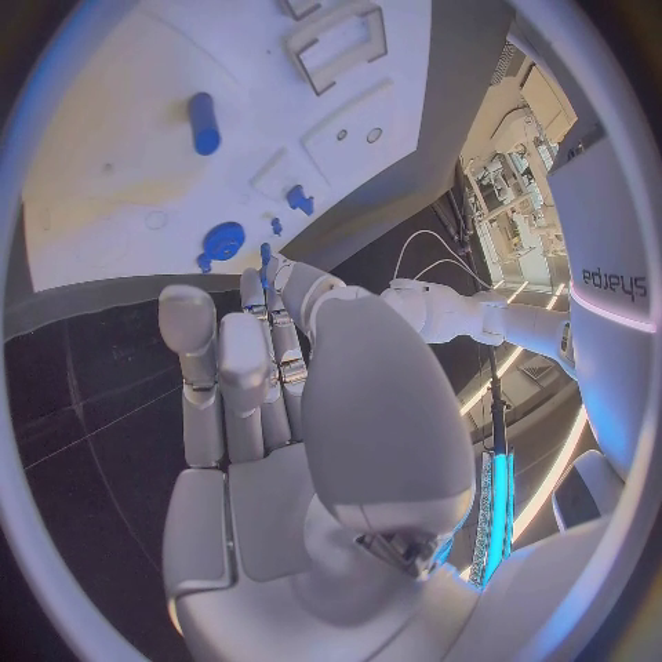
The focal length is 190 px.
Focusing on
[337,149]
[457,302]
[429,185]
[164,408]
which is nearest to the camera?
[337,149]

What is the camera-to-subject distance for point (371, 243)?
70.2 centimetres

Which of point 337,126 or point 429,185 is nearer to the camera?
point 337,126

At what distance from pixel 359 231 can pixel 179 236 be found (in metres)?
0.475

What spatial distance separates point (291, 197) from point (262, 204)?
4.1cm

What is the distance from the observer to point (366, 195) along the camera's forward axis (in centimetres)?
34.2

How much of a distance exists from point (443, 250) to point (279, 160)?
70.1cm

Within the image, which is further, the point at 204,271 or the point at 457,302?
the point at 457,302

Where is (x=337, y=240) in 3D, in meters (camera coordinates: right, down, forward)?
(0.037, -0.207, 0.511)

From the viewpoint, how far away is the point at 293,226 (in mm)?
320

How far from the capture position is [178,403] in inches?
22.38

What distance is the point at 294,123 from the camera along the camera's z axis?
13.7 centimetres

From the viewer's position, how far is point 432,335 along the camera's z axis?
1.096 feet

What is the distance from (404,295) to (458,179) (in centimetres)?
55.0

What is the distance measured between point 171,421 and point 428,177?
1.033 m

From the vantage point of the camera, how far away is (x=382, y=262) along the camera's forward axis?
0.700 meters

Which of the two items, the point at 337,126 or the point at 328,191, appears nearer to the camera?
the point at 337,126

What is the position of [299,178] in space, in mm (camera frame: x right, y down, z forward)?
(-32, -160, 213)

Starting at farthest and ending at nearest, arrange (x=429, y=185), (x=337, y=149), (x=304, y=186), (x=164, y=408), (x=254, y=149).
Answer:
(x=164, y=408), (x=429, y=185), (x=304, y=186), (x=337, y=149), (x=254, y=149)

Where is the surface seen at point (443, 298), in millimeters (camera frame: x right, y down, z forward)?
(247, -53, 337)

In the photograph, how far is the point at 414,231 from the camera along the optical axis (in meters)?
0.647

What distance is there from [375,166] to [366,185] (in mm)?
48

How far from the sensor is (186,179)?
126mm
